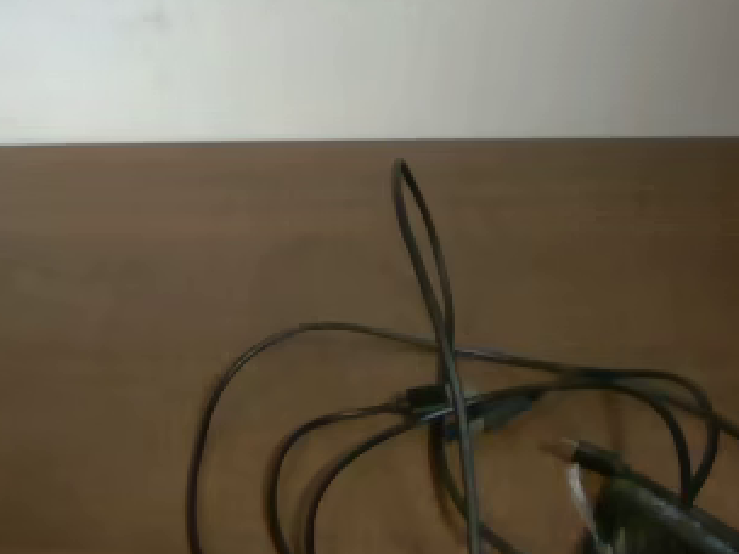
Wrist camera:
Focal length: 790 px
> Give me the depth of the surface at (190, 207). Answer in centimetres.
Roughly 51.9 cm from the viewpoint.
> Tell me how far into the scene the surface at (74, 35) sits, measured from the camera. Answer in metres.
Maybe 0.556 m.
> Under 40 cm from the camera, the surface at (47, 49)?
Nope.
